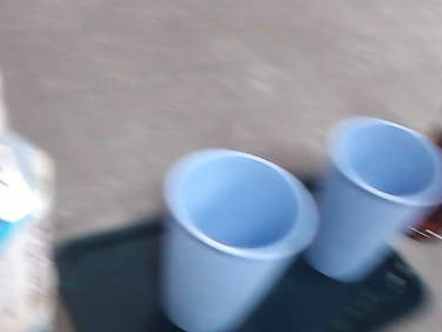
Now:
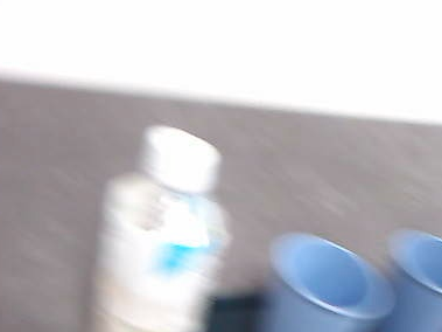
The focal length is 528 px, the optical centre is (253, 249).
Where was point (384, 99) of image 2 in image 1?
out of view
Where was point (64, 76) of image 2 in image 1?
out of view
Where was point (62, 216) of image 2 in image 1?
out of view
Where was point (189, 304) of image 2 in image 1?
[31, 299]
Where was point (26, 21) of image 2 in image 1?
out of view
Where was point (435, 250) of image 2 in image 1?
[378, 140]
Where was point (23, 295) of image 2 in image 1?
out of view
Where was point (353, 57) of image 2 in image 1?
out of view
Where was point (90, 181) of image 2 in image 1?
out of view
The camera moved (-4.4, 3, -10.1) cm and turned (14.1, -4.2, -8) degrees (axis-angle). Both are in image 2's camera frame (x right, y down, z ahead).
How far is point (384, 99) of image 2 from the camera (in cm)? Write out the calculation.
Same point in image 1: out of view, so can't triangulate
Estimated depth ≈ 97.0 cm
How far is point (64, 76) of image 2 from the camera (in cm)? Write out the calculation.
Same point in image 1: out of view, so can't triangulate
Estimated depth ≈ 72.2 cm
